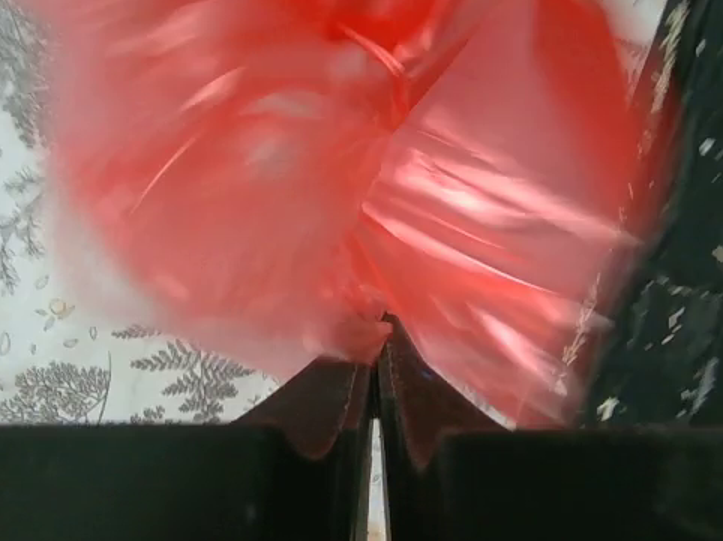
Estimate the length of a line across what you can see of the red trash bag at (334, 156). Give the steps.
Physical size ≈ 31.5 cm
Edges: (51, 156), (663, 156)
Size in the image = 663 - 51 = 612 px
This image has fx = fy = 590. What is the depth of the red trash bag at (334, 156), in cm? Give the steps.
Depth = focal length * physical size / size in the image = 590 * 31.5 / 612 = 30.4 cm
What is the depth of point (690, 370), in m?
0.318
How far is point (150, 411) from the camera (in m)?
0.296
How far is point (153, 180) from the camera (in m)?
0.289
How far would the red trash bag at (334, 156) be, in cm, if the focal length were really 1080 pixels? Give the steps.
Depth = focal length * physical size / size in the image = 1080 * 31.5 / 612 = 55.6 cm
